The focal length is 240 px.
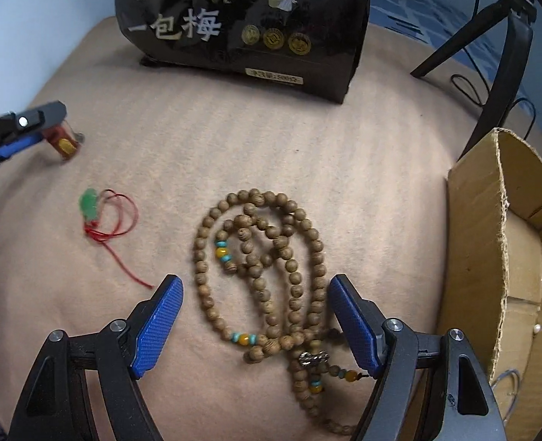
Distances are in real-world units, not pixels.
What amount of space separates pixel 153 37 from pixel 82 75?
0.17 m

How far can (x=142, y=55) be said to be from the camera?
0.663 ft

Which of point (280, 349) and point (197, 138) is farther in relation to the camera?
point (197, 138)

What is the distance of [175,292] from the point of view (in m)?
0.10

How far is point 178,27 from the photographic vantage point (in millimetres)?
139

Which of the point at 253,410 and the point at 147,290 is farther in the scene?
the point at 147,290

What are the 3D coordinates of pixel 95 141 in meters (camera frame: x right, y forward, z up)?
(-0.155, 0.157, 0.070)

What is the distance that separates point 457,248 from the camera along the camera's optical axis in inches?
4.24

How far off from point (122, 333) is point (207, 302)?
2.02 inches

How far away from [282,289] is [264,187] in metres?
0.06

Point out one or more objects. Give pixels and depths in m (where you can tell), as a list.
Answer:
- cardboard box (505,259)
- watch (63,145): 0.133 m
- long brown wooden bead necklace (261,266)
- tripod (515,56)

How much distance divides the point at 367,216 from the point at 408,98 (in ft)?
0.45

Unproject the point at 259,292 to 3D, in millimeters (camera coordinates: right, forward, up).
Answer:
(-5, 113, -35)

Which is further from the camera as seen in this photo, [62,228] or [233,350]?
[62,228]

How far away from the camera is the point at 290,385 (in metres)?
0.10

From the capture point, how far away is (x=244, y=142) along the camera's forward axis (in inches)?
5.89

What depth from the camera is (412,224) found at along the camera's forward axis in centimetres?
12.9

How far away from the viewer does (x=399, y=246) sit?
125mm
